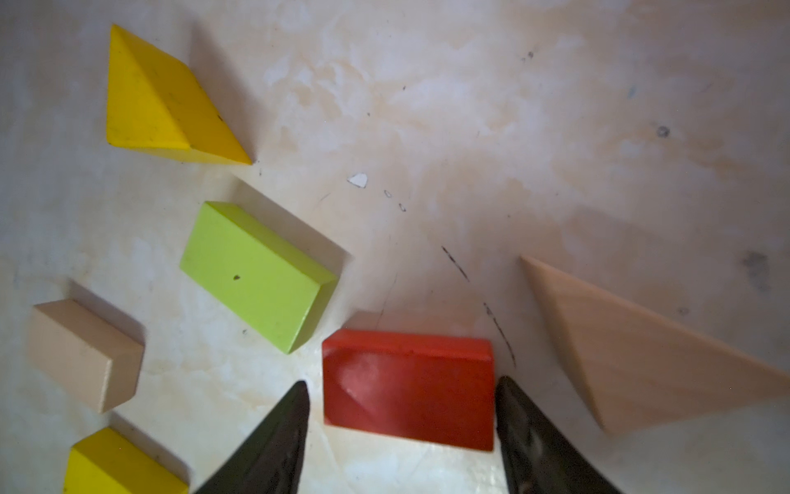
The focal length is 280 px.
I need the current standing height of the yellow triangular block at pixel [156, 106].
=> Roughly 3.0 centimetres.
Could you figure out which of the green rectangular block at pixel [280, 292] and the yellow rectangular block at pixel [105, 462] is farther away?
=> The yellow rectangular block.
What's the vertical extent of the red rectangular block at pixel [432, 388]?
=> Roughly 1.8 centimetres.
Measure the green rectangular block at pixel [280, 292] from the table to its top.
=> Roughly 1.6 centimetres.
